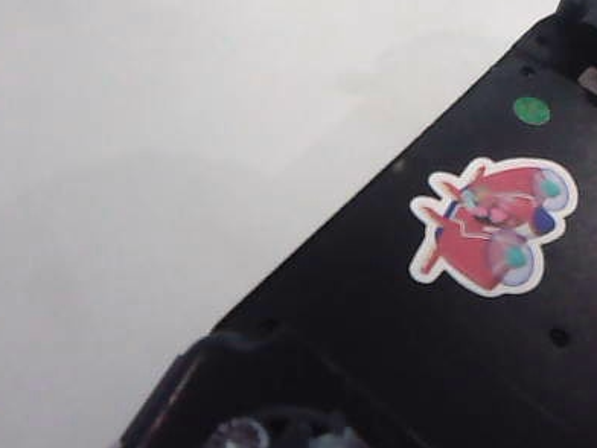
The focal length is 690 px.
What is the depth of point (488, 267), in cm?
15.8
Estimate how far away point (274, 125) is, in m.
0.199
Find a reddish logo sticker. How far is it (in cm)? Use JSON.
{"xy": [494, 215], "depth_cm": 16.7}
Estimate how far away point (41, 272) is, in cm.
16.0
